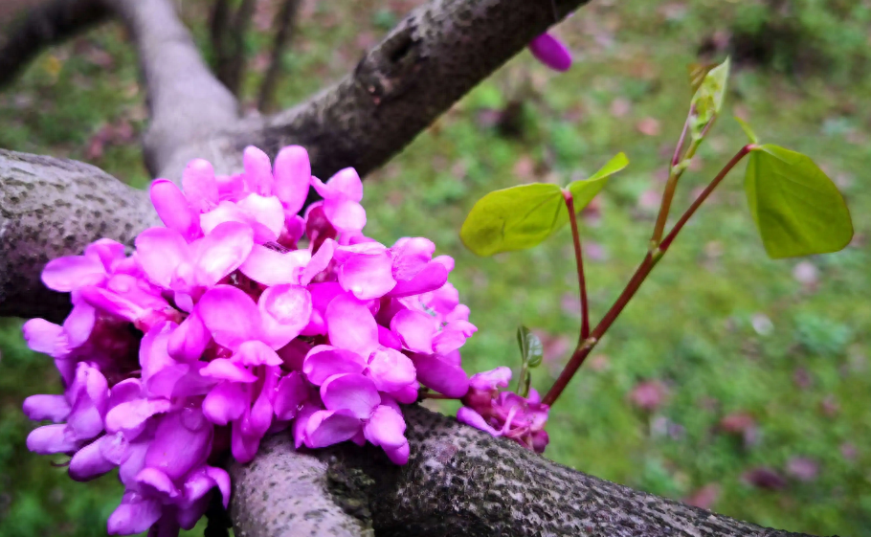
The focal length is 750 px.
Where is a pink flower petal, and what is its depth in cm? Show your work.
Position in the image: (275, 265)
Edge pixels: (239, 267), (307, 262)
Size in the image = √((307 - 239)² + (267 - 262)²) = 68 px
Real size ≈ 1.1 cm
Distance from the camera = focal length × real size / size in the image = 750 × 1.1 / 68 = 12.1 cm
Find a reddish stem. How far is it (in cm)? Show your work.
Position in the image: (634, 286)
Edge pixels: (544, 403), (750, 145)
Size in the image = √((750 - 544)² + (403 - 145)²) = 330 px
Real size ≈ 6.6 cm
Distance from the camera = focal length × real size / size in the image = 750 × 6.6 / 330 = 15.0 cm
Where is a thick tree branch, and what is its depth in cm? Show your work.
Position in the image: (450, 494)
Edge pixels: (235, 479), (798, 536)
Size in the image = √((798 - 235)² + (536 - 479)²) = 566 px
Real size ≈ 8.8 cm
Distance from the camera = focal length × real size / size in the image = 750 × 8.8 / 566 = 11.7 cm
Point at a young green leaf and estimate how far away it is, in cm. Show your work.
Position in the image: (528, 212)
Edge pixels: (463, 241), (628, 163)
Size in the image = √((628 - 463)² + (241 - 163)²) = 183 px
Real size ≈ 3.8 cm
Distance from the camera = focal length × real size / size in the image = 750 × 3.8 / 183 = 15.6 cm
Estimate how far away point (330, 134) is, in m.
0.199
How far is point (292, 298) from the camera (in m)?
0.115
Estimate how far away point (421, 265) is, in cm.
12.2
